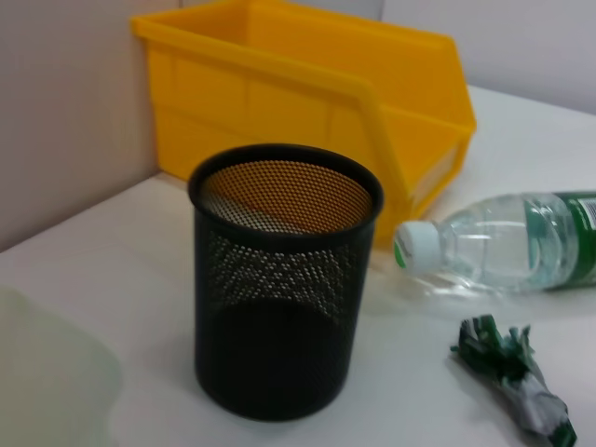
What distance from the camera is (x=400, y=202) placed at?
1.124 feet

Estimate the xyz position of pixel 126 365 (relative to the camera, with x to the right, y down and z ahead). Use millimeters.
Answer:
(-82, 69, 284)

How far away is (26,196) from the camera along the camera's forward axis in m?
0.37

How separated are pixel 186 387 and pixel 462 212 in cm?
19.2

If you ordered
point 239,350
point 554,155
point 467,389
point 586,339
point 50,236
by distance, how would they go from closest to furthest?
point 239,350, point 467,389, point 586,339, point 50,236, point 554,155

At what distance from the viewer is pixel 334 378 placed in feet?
0.87

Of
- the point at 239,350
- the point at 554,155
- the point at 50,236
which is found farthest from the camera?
the point at 554,155

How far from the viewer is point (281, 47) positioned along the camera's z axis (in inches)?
19.20

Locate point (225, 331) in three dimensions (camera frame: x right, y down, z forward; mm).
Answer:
(-28, 45, 240)

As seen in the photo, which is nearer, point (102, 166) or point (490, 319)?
point (490, 319)

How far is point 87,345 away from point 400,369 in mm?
163

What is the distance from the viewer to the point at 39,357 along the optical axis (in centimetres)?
28.5

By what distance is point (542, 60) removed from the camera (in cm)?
70.5

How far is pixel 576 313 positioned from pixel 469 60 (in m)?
0.48

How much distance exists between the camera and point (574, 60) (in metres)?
0.69

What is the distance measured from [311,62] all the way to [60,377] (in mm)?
320

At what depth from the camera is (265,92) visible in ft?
1.19

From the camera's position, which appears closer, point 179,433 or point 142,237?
point 179,433

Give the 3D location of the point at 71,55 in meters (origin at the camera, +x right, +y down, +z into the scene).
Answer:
(-0.138, -0.107, 0.359)

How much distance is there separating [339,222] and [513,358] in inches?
4.29

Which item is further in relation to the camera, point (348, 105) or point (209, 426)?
point (348, 105)

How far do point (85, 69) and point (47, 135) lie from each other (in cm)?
5.0

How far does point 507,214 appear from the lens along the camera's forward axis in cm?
33.7
